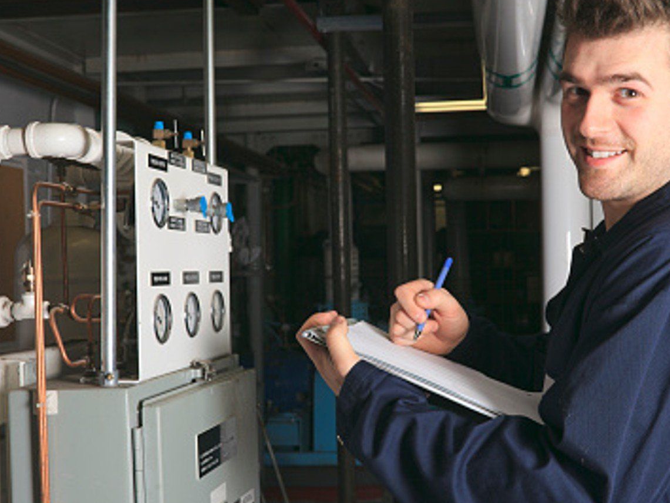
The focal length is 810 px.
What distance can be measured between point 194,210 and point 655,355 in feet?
4.48

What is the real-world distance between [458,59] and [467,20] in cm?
191

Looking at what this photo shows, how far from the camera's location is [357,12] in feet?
14.3

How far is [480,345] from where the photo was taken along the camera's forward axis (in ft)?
4.68

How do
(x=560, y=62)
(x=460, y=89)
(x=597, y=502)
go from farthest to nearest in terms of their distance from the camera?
(x=460, y=89)
(x=560, y=62)
(x=597, y=502)

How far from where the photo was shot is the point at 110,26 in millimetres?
1769

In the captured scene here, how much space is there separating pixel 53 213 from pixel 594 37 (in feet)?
14.8

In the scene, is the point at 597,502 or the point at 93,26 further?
the point at 93,26

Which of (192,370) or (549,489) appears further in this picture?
(192,370)

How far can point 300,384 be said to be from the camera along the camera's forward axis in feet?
19.7

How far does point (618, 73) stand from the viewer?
102 cm

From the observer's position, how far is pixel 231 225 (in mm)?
5809

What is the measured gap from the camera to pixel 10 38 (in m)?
5.12

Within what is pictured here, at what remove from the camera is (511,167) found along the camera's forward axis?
676 cm

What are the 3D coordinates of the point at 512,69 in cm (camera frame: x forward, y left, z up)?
(260, -57, 59)

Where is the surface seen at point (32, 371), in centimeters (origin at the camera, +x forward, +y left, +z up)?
(198, 72, -29)

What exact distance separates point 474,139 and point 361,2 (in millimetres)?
3476

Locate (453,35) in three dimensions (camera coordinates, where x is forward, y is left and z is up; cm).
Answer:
(520, -76, 139)

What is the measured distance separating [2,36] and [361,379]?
471 cm

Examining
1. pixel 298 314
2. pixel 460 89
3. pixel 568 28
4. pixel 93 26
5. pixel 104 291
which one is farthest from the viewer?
pixel 298 314

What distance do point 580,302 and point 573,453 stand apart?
0.22 metres

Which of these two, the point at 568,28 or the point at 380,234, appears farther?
the point at 380,234

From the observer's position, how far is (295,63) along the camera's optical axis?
17.8ft
